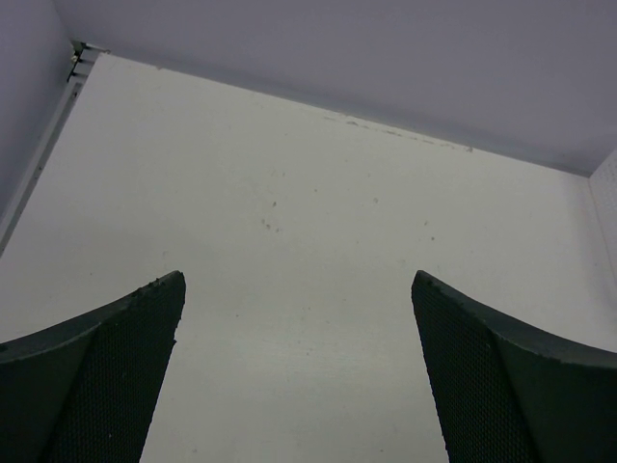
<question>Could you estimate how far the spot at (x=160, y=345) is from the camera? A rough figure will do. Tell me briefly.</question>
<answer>That's 13 cm.</answer>
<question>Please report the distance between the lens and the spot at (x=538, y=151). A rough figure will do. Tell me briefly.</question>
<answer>Roughly 73 cm.</answer>
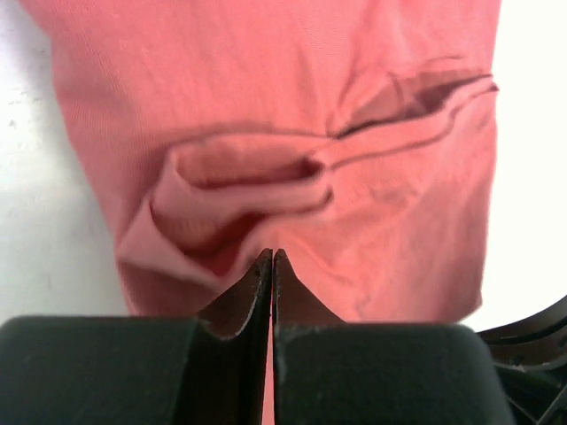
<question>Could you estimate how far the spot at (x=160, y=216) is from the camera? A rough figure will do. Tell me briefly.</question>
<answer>That's 12 cm.</answer>
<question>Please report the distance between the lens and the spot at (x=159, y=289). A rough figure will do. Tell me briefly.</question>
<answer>Roughly 13 cm.</answer>
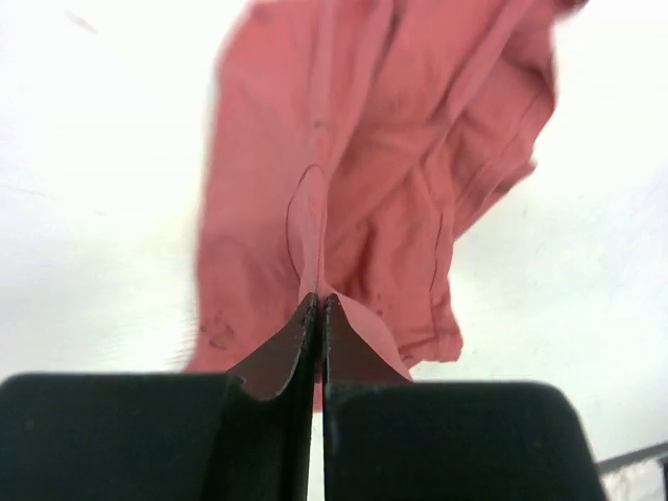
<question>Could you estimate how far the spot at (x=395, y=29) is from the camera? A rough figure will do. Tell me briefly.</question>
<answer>That's 32 cm.</answer>
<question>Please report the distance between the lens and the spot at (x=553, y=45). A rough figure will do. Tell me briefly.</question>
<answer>Roughly 36 cm.</answer>
